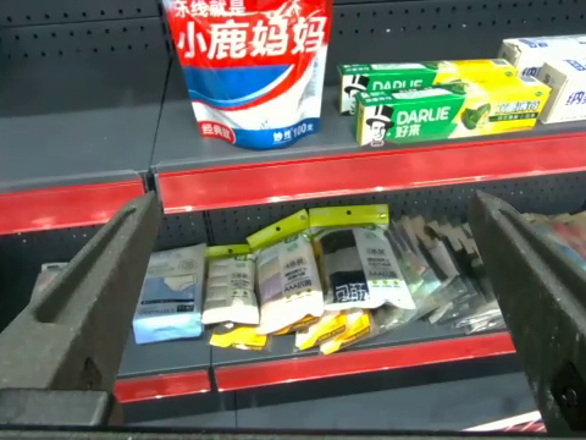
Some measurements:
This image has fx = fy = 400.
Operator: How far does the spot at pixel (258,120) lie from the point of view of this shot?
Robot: About 38.0 centimeters.
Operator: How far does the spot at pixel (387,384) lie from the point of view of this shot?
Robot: About 107.8 centimeters.
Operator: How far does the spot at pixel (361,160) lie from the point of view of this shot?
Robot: About 40.1 centimeters.
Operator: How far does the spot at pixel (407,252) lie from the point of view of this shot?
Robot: About 79.9 centimeters.
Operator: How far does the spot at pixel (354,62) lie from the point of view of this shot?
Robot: About 60.0 centimeters.
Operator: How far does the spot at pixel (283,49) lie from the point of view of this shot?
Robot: About 35.7 centimeters.
